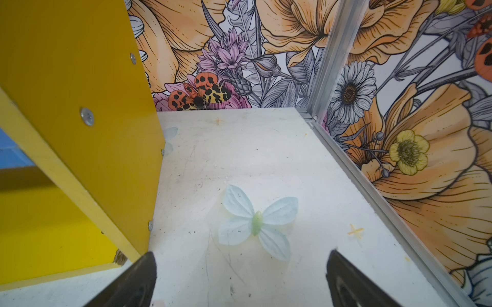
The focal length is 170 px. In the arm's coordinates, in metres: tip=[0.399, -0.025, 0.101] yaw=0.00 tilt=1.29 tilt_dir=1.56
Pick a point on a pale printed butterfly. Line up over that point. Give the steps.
Pale printed butterfly: at (257, 223)
Where the gripper would land: (235, 303)
Offset right in the picture ≈ 0.025 m
Offset up in the picture ≈ 0.075 m
Picture right, in the arm's axes = (cos(yaw), sin(yaw)) = (cos(0.00), sin(0.00)) = (1.000, 0.000)
Picture up, in the arm's axes = (-sin(yaw), cos(yaw)) = (0.000, 1.000)
Move = offset right · picture right + offset up · picture up = 0.025 · (1.000, 0.000) + 0.075 · (0.000, 1.000) = (0.025, 0.075) m
Goal = tip + move = (0.399, -0.025) + (0.025, 0.075) = (0.424, 0.050) m
Length of the move = √(0.025² + 0.075²) = 0.079 m
Lined up before moving (within 0.02 m)? 0.079 ≥ 0.02, so no
